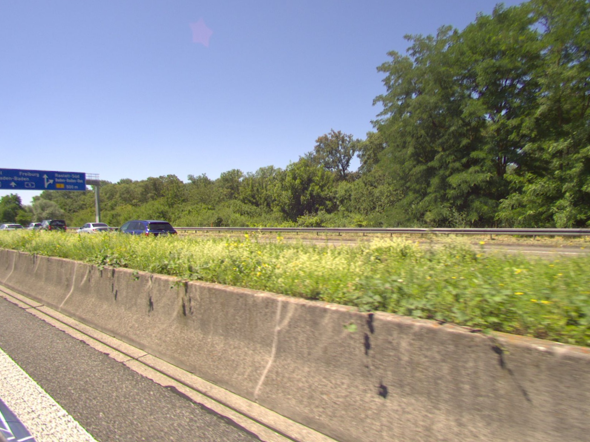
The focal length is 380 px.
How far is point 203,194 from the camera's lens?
54.9m

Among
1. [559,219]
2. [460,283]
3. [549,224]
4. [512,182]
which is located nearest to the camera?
[460,283]

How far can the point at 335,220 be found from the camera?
33.3 meters

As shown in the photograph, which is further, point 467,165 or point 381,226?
point 381,226

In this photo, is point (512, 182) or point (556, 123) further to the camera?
point (512, 182)

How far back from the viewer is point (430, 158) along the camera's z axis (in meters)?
26.4

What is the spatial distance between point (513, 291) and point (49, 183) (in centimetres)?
6327

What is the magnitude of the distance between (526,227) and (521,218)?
802 millimetres

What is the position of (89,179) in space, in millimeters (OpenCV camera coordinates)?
(-32185, -6396, 58776)

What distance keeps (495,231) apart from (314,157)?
192 ft

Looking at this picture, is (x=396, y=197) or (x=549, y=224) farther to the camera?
(x=396, y=197)

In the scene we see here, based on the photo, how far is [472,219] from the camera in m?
22.0

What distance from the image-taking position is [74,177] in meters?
56.1

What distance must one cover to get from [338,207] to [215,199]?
84.2 ft

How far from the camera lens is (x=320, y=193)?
34.1 meters

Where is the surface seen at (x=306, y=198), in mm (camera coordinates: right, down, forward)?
(1103, -2013, 33929)

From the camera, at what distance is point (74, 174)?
56052 mm

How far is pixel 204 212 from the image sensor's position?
4478 centimetres

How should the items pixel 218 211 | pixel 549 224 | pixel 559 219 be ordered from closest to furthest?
1. pixel 559 219
2. pixel 549 224
3. pixel 218 211

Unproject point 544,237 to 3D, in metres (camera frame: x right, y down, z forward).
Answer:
(12.84, 0.84, 19.43)

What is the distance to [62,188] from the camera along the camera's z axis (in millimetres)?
54849

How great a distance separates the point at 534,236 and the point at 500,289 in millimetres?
19212

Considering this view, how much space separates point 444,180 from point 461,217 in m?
2.69
